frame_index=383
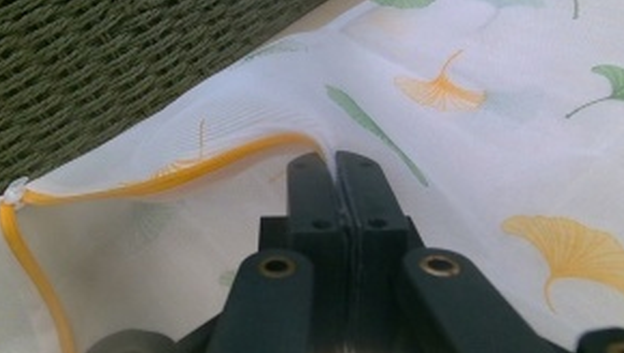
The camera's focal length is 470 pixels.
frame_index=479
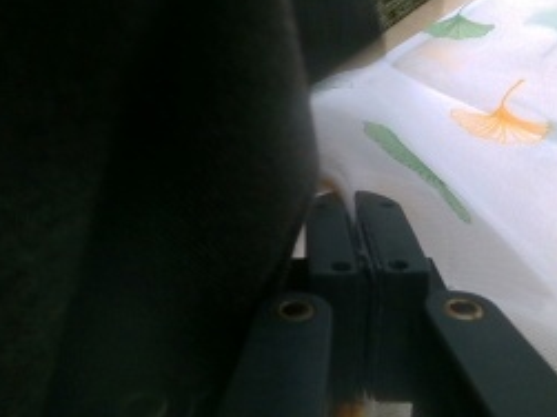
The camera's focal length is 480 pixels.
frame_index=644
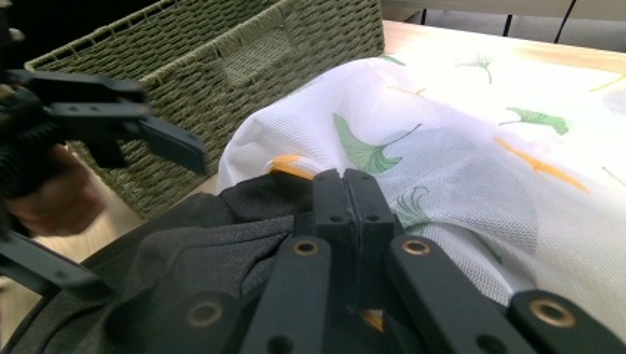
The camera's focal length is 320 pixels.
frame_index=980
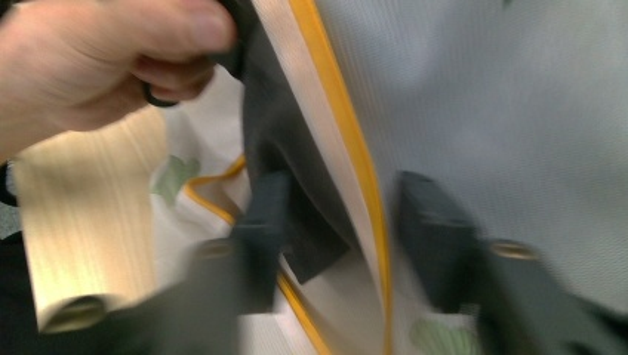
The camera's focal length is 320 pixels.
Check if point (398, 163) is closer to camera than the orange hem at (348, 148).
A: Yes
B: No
B
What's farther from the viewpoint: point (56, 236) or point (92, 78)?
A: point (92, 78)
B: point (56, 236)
B
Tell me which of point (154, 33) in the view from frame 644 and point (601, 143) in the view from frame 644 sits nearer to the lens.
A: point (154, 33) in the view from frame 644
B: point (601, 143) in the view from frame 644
B
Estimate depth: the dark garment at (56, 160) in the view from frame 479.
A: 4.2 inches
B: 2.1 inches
B
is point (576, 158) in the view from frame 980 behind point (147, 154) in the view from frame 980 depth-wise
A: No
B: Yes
A
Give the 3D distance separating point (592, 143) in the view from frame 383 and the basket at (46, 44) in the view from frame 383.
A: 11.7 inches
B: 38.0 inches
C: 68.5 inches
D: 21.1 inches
A
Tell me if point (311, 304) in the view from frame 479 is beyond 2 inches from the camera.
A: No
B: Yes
B
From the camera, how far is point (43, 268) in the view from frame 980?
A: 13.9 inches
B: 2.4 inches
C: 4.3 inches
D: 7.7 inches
D
